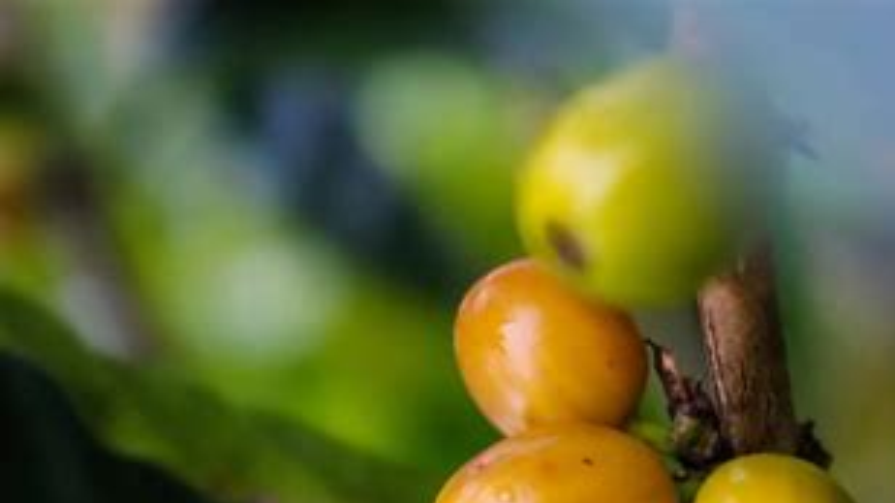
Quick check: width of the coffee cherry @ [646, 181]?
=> 1.2 centimeters
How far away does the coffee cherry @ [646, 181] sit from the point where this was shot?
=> 15.5 centimeters
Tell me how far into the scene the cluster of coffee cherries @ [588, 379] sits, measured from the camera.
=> 17.8 centimeters
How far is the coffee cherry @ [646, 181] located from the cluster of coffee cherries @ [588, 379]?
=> 2.6 centimeters
